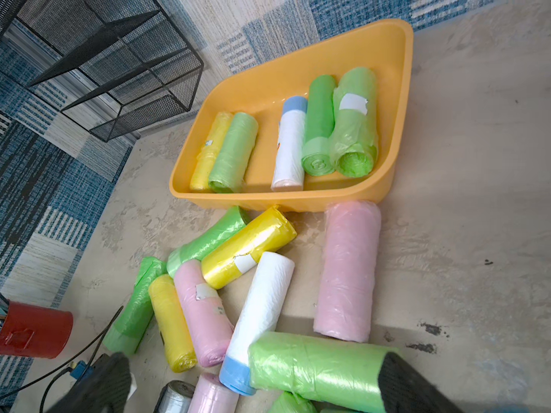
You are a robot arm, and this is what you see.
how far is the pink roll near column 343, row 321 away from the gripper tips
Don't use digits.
one hundred seventy millimetres
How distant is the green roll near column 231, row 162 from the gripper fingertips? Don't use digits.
three hundred sixty-two millimetres
